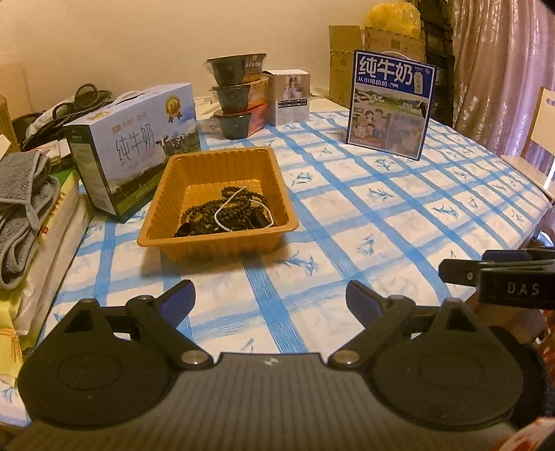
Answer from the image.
(1) closer to camera: the spot located at column 390, row 104 or the spot located at column 135, row 142?
Solution: the spot located at column 135, row 142
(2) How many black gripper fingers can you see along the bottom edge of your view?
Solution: Two
(3) The small white box located at column 291, row 97 or the spot at column 460, row 55: which one is nearer the camera?
Solution: the small white box located at column 291, row 97
(4) Quick one: the spot at column 283, row 146 or the orange plastic tray located at column 222, row 163, which is farther out from the camera?
Solution: the spot at column 283, row 146
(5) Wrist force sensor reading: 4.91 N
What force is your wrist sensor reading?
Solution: 4.91 N
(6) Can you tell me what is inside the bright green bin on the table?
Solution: The bin is tan-orange rather than bright green, and it holds a dark bundle with a pale cord.
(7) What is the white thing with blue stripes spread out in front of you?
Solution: It is a tablecloth covering the table.
